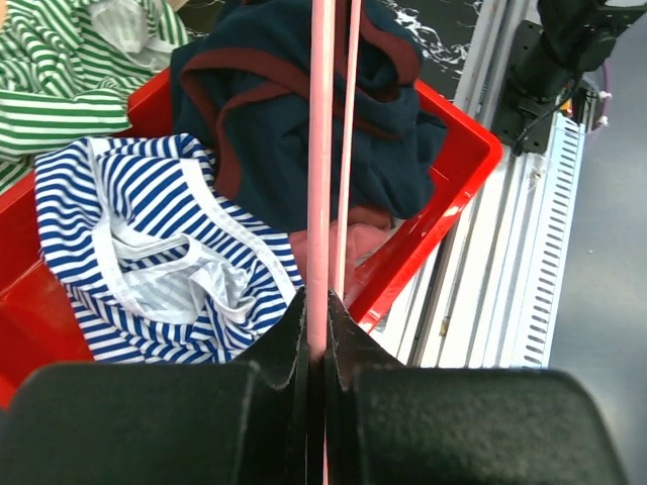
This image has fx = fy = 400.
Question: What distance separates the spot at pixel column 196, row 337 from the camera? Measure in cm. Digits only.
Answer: 30.5

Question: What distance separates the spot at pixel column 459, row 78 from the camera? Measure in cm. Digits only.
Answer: 50.1

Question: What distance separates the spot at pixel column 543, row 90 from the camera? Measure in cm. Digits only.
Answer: 46.5

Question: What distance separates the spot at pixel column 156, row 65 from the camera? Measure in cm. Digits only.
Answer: 41.2

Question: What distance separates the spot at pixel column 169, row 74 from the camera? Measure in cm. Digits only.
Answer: 34.1

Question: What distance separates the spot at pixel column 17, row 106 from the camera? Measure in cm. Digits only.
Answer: 29.5

